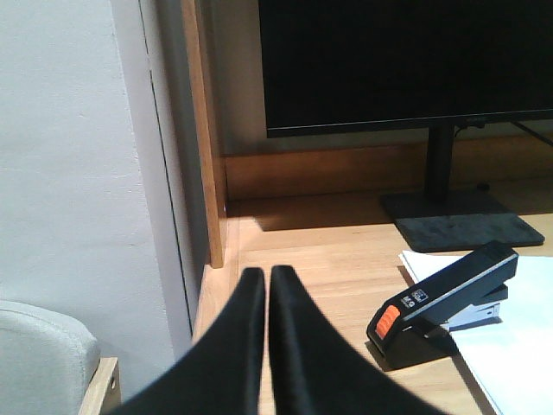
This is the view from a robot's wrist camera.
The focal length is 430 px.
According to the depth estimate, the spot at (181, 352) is 648 millimetres from the camera.
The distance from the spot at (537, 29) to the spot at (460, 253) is 287 millimetres.
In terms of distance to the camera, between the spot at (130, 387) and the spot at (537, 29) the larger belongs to the spot at (130, 387).
